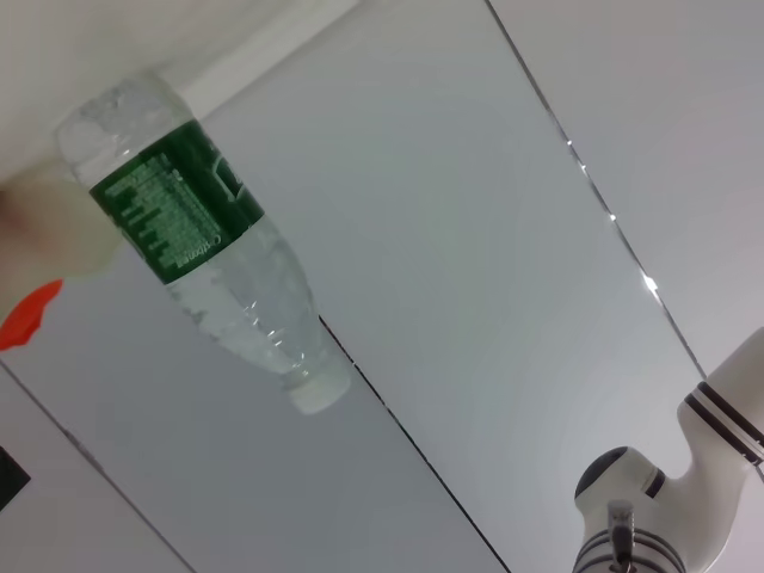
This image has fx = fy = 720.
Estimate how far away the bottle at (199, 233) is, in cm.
32.9
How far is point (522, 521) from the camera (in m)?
1.08
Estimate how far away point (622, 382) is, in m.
0.95
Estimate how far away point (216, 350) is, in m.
0.81
